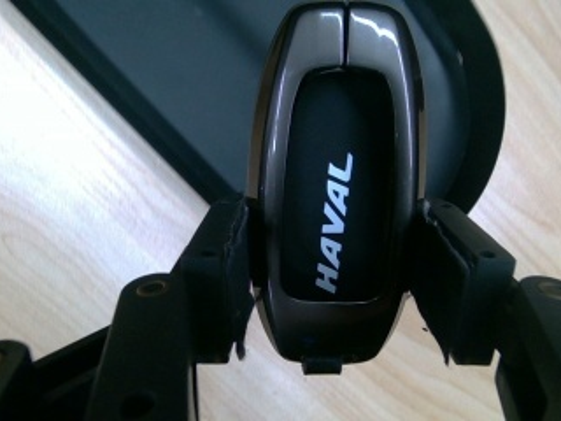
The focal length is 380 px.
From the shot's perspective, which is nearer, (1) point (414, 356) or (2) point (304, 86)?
(2) point (304, 86)

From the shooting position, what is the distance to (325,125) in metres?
0.078

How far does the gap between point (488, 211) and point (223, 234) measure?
19.9 centimetres

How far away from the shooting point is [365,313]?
3.17 inches

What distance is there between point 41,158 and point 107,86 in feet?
0.163

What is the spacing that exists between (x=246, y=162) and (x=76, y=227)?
95mm

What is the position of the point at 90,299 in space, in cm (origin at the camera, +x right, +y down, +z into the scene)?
(-10.2, 4.8, 21.0)

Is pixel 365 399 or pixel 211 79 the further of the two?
pixel 365 399

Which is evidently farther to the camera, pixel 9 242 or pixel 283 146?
pixel 9 242

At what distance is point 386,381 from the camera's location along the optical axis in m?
0.234

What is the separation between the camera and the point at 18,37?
7.34 inches

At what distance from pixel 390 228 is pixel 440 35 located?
16.5 centimetres

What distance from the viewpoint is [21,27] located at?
0.186m

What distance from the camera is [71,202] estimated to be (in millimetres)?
201

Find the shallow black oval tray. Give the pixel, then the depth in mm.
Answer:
(146,79), 191 mm

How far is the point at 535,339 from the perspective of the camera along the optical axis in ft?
0.184

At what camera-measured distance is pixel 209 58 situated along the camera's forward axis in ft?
0.630

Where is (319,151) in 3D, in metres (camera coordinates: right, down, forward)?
(0.008, -0.012, 0.078)
